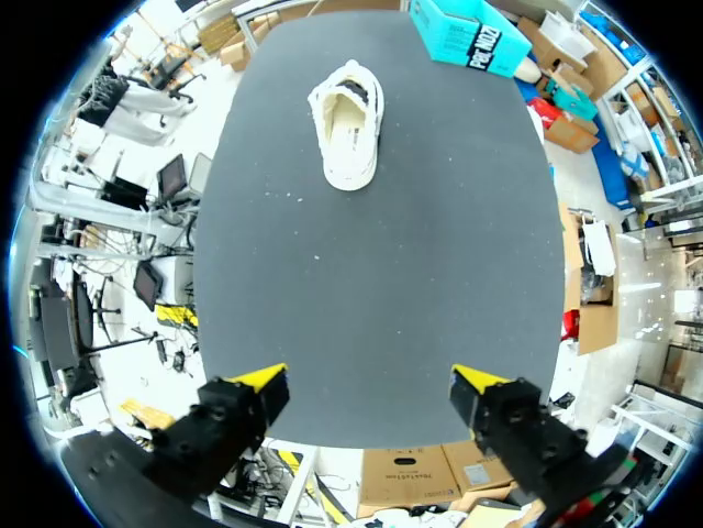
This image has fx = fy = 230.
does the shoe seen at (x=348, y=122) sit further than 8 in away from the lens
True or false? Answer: true
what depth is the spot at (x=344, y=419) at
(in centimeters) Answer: 32.7 cm
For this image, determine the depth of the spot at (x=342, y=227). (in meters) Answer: 0.330 m
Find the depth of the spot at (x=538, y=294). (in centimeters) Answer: 32.1 cm
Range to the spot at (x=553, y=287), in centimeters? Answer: 32.1 cm
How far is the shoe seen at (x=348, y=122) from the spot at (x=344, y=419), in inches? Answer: 19.0 in
